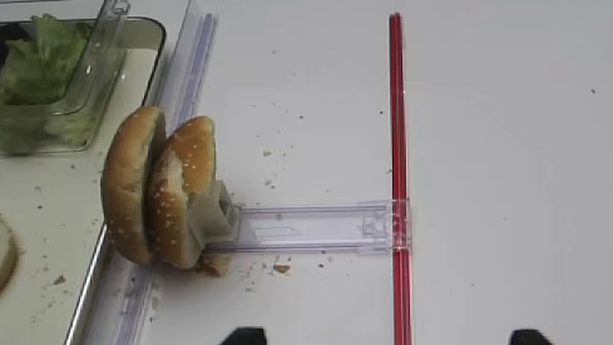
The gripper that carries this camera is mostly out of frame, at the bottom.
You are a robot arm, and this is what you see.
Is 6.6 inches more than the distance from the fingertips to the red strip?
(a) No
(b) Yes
a
